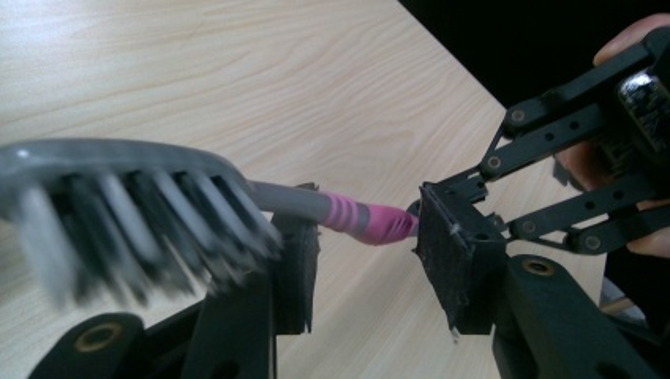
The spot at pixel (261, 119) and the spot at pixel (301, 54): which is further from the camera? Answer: the spot at pixel (301, 54)
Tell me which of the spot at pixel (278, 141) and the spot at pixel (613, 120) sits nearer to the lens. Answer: the spot at pixel (613, 120)
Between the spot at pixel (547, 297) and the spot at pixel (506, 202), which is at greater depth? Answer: the spot at pixel (506, 202)
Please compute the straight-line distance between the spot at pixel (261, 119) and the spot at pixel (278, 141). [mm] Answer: 21 mm
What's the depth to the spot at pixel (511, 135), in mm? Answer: 154 mm
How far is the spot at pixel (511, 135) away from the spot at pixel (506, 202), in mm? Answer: 220 mm
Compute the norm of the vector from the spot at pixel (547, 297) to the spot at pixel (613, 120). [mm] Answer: 115 mm
